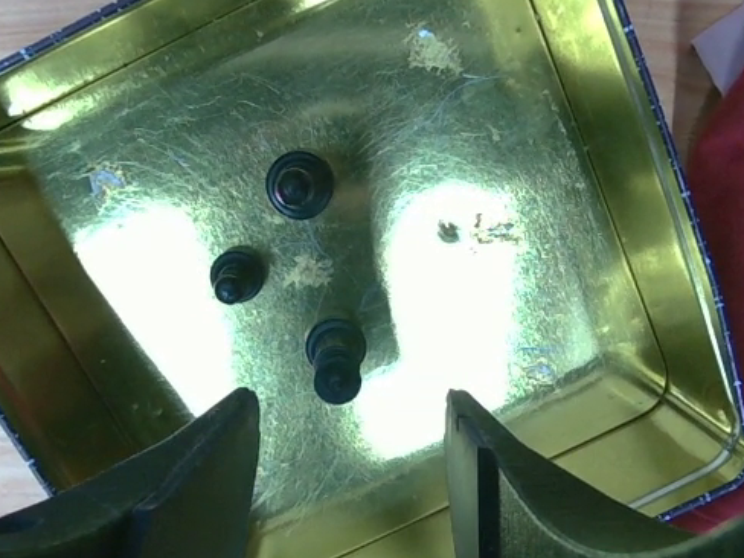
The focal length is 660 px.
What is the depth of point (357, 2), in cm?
18.2
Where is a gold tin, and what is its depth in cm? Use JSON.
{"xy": [61, 186], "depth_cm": 18.8}
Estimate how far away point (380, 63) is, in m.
0.187
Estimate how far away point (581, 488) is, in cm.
8.9
